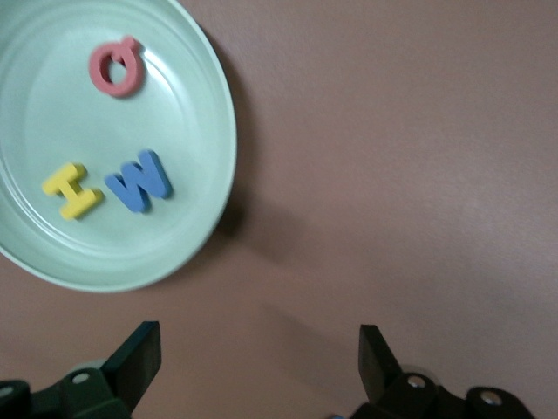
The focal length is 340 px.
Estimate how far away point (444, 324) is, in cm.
23.0
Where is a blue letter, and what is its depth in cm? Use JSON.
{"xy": [139, 180], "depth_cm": 21.8}
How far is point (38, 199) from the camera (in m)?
0.24
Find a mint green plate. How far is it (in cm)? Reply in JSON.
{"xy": [209, 106], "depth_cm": 20.8}
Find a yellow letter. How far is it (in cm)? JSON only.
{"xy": [73, 189], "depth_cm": 22.7}
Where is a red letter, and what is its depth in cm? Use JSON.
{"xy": [116, 68], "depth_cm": 21.3}
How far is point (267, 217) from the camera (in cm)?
22.9
